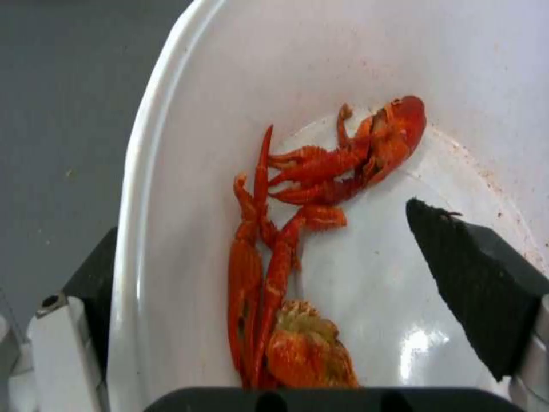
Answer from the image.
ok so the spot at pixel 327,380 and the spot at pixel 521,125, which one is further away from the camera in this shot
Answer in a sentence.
Of the pair the spot at pixel 327,380 and the spot at pixel 521,125, the one farther out is the spot at pixel 521,125.
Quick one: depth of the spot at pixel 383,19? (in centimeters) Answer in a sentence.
In camera coordinates, the spot at pixel 383,19 has a depth of 16.2 centimetres.
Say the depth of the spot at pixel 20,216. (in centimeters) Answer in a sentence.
The spot at pixel 20,216 lies at roughly 16.2 centimetres from the camera.
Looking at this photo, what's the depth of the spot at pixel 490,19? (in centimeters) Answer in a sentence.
The distance from the camera to the spot at pixel 490,19 is 15.5 centimetres.
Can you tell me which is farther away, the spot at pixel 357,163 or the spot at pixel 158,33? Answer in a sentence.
In terms of distance to the camera, between the spot at pixel 357,163 and the spot at pixel 158,33 the larger belongs to the spot at pixel 158,33.
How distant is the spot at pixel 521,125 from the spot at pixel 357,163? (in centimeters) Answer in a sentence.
The 3D distance between the spot at pixel 357,163 and the spot at pixel 521,125 comes to 9.8 centimetres.
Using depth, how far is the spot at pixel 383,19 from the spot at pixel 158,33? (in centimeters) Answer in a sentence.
The spot at pixel 158,33 lies at a distance from the spot at pixel 383,19 of about 17.7 centimetres.
